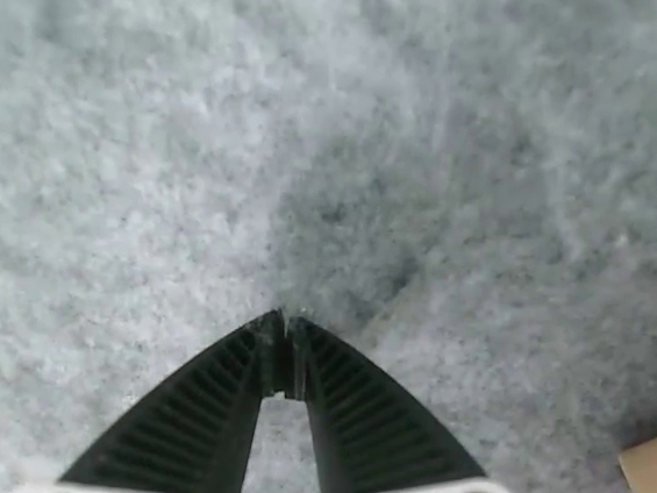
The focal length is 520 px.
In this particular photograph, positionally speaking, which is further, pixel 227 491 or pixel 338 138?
pixel 338 138

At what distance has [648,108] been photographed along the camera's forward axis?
0.358 ft

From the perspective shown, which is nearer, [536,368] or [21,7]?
[21,7]

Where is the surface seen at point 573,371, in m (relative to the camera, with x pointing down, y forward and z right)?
(0.031, 0.129, 0.060)

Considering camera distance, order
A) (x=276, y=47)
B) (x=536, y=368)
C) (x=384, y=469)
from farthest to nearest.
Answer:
(x=536, y=368)
(x=276, y=47)
(x=384, y=469)

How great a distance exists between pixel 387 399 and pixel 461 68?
0.220 ft

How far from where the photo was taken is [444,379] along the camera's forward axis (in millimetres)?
130

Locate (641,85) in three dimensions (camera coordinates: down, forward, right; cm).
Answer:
(-3.3, 10.8, 6.4)

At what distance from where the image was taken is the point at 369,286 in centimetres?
12.2

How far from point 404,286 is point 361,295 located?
10mm

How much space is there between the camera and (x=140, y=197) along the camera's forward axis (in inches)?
4.53

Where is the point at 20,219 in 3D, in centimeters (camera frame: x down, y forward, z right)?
(-0.6, 11.6, -6.8)

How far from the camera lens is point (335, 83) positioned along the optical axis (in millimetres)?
108

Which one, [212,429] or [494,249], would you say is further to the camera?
[494,249]

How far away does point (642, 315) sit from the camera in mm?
124

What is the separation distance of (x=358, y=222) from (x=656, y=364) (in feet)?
0.267

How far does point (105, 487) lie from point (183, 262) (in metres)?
0.054

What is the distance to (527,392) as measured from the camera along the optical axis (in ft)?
0.430

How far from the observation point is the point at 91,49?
0.105m

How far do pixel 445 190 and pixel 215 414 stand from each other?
0.216 feet

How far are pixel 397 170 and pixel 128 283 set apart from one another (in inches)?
2.63

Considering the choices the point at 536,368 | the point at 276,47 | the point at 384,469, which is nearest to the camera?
the point at 384,469

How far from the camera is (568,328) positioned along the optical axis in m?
0.125
